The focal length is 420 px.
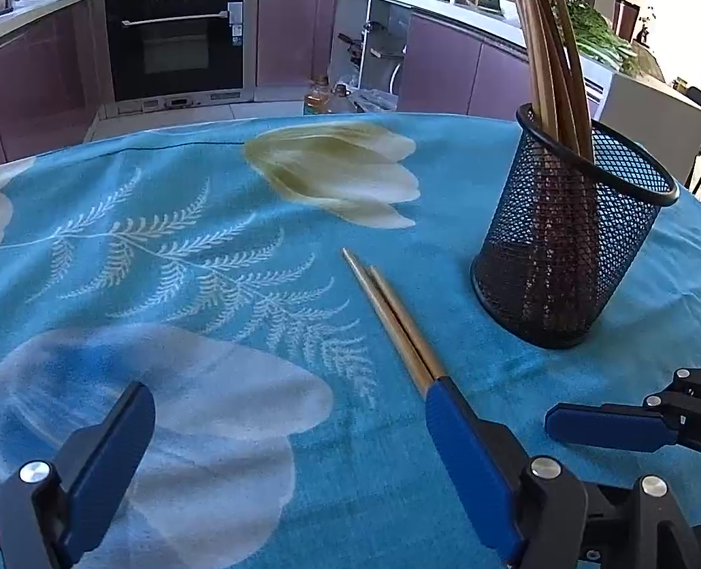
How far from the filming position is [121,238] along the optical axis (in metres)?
0.198

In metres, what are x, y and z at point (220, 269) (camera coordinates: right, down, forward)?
(-0.064, -0.007, 0.201)

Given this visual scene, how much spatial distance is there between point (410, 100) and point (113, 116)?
1665mm

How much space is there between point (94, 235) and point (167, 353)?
9.2cm

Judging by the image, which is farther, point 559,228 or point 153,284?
point 153,284

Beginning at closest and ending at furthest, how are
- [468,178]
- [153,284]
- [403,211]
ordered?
[153,284] < [403,211] < [468,178]

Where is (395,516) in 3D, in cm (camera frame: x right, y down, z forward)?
(1.8, 8.0, 12.9)

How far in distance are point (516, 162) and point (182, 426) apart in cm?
18.3

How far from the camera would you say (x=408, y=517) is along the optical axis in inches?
5.09

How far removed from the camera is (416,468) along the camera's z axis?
144 millimetres

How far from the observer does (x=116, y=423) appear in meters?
0.084

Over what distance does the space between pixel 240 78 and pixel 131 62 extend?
2.056 feet

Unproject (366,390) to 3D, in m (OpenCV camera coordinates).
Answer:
(0.007, 0.043, 0.166)

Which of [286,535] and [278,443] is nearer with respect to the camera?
[286,535]

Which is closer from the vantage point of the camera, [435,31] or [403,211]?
[403,211]

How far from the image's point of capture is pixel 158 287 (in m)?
0.186

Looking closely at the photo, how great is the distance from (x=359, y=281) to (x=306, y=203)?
2.70 inches

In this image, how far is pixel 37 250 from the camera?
18.4cm

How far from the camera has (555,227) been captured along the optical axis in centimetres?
16.6

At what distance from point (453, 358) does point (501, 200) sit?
82mm

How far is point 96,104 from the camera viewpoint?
182.1 cm

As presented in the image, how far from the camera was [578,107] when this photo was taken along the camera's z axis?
18.3 centimetres

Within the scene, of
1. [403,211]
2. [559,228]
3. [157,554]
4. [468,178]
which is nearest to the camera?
[157,554]
